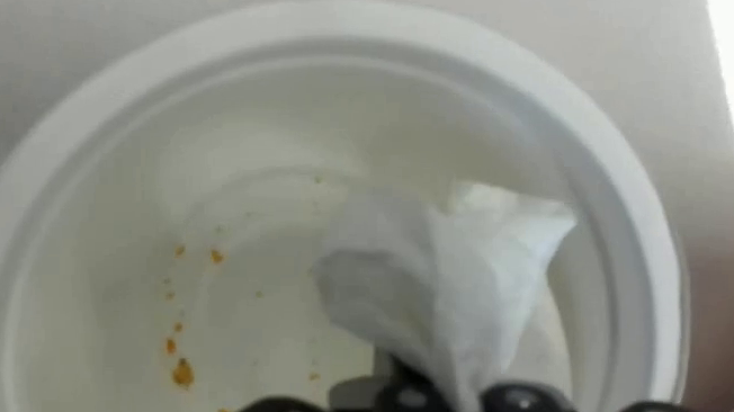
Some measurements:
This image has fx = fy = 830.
[request] distance from camera to the spot at pixel (626,276)? Give it in centimeters. Just the number.
[reply] 20.7
[request] Is the spot at pixel (89,365) nearer the camera than the spot at pixel (730,267), or is it the reverse?
[reply] spot at pixel (89,365)
[request] How far does the camera sit from the spot at pixel (139,36)? Give it in centimeters. Just the number.
[reply] 20.0
[request] Report the depth value at the spot at pixel (638,50). Give it in centimeters. Just the number.
[reply] 23.2
[request] Tell me the distance between the camera and the spot at pixel (252,354). Give it in centimeters. Just the number.
[reply] 21.7
[request] Guess how far the spot at pixel (683,198) is from the lens. Give it in centimeters. Just the number.
[reply] 24.4
[request] Judging from the image, how far is the spot at pixel (252,354) from the spot at pixel (683,198)? Give it in centimeters. Just the number.
[reply] 12.7
